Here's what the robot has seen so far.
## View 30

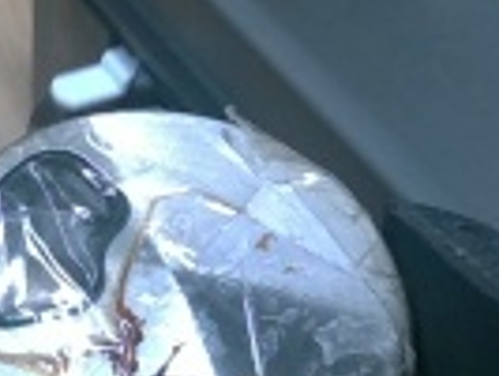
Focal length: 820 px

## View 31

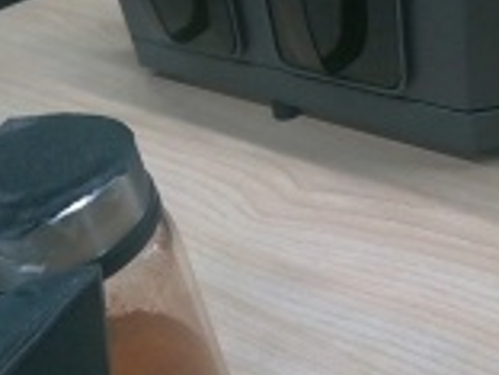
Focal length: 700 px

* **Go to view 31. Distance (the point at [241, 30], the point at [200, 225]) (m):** 0.121
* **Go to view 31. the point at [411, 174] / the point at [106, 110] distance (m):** 0.226
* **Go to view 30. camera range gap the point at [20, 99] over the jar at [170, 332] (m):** 0.314
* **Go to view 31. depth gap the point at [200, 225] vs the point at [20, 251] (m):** 0.180
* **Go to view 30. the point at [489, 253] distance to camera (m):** 0.093
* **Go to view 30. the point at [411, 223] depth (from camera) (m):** 0.099
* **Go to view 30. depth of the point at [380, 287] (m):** 0.092
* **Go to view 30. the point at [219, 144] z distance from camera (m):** 0.102
